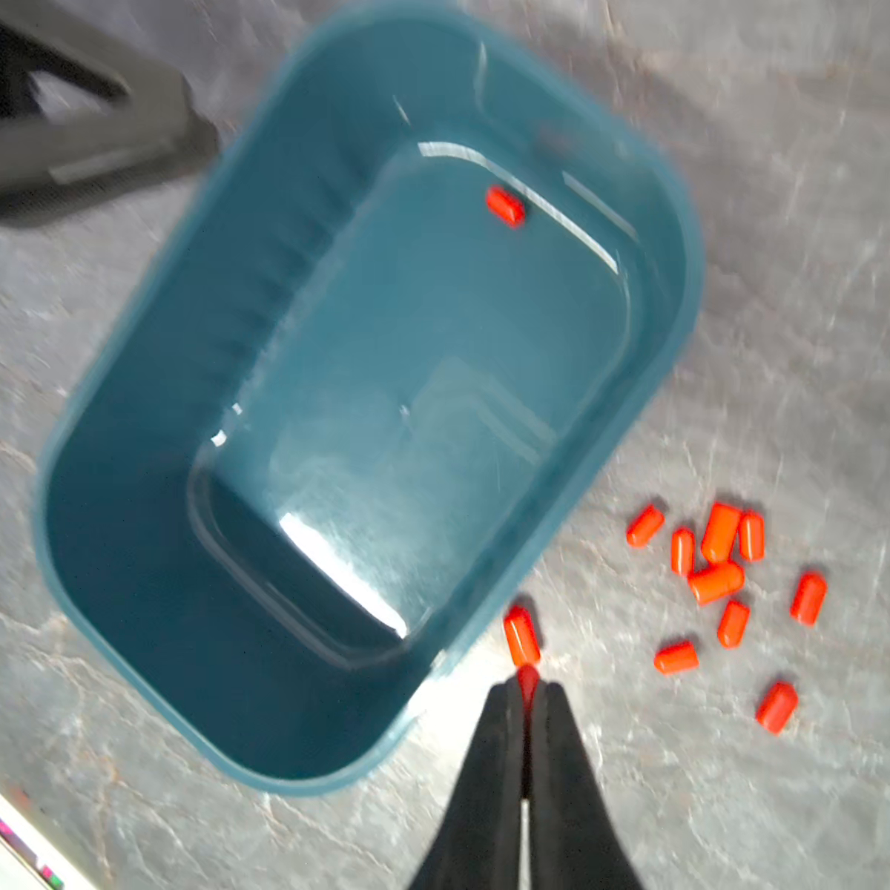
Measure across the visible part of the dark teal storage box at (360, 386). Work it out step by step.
Actual size ~ 24.3 cm
Edges: (145, 698), (570, 84)
Size in the image = sqrt((570 - 145)**2 + (698 - 84)**2) = 747 px
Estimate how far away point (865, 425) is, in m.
0.209
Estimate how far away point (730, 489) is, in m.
0.215
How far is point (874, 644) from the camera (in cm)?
20.8
